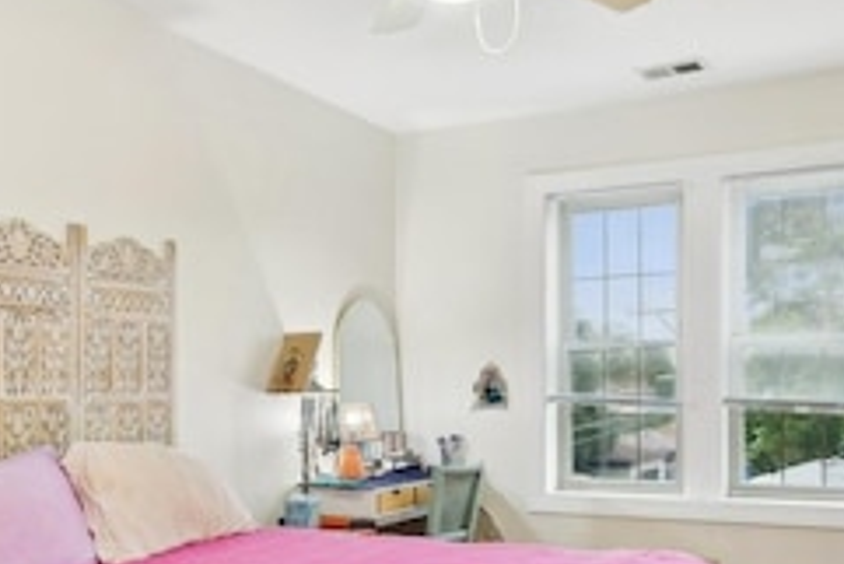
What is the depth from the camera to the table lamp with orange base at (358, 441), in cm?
503.9
